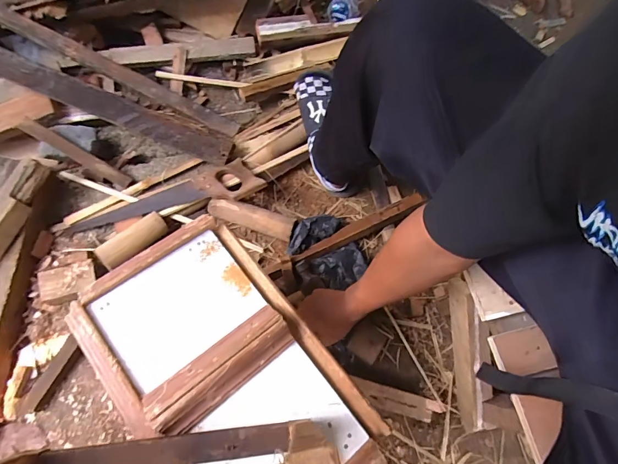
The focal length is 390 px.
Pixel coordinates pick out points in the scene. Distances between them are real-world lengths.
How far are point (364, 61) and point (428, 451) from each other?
26.53 inches

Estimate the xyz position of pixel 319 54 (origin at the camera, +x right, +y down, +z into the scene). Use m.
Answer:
(0.027, -0.456, 0.993)

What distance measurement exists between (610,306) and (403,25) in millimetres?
333

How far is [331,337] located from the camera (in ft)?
2.137

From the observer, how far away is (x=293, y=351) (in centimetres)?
48.1

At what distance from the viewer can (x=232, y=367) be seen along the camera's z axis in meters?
0.440

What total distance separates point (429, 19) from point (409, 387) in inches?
24.81

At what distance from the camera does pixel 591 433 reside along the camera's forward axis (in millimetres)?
344

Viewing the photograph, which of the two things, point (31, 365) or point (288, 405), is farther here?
point (31, 365)

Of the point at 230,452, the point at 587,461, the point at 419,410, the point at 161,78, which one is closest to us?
the point at 587,461

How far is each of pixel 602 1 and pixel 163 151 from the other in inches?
53.88

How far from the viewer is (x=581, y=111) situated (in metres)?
0.246

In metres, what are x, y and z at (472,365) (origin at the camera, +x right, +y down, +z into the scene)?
(0.266, 0.219, 0.632)

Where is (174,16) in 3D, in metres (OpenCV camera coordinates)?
(-0.325, -0.521, 0.936)

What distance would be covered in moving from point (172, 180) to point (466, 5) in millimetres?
673

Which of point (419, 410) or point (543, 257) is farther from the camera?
point (419, 410)

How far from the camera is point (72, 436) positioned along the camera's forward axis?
68.0cm

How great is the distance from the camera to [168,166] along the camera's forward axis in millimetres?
864

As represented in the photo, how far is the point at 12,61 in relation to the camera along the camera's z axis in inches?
30.23

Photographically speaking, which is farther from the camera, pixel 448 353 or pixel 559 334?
pixel 448 353

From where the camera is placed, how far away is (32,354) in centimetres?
71.6

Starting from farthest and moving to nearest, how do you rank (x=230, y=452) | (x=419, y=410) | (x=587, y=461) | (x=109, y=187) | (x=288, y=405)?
(x=109, y=187)
(x=419, y=410)
(x=288, y=405)
(x=230, y=452)
(x=587, y=461)

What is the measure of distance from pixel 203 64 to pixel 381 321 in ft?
2.396
